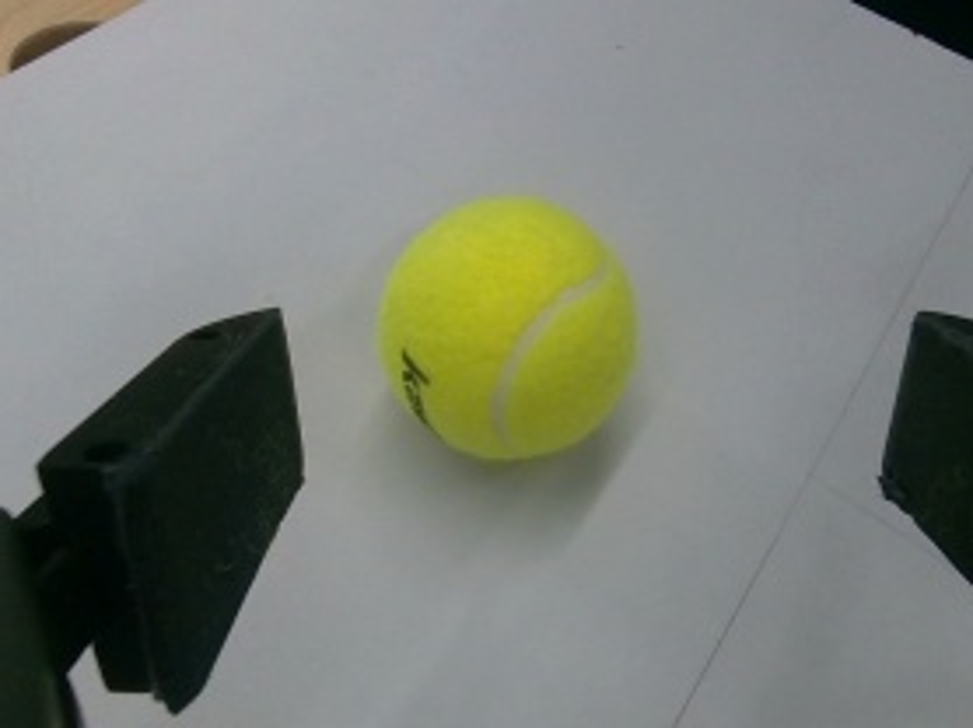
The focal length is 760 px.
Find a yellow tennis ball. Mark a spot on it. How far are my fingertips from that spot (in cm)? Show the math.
Where the fingertips would meet: pixel (578, 386), depth ≈ 10.8 cm
Yellow tennis ball: pixel (505, 306), depth ≈ 16.8 cm
Forward = object depth - fingertip depth = 16.8 - 10.8 = 6.0 cm
Right of the fingertips ≈ -1.3 cm
Down from the fingertips ≈ -2.0 cm
Total distance = sqrt(forward^2 + right^2 + down^2) = sqrt(6.0^2 + (-1.3)^2 + (-2.0)^2) = 6.5 cm
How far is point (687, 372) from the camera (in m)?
0.243
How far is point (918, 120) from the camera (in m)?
0.324
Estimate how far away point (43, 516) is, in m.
0.071
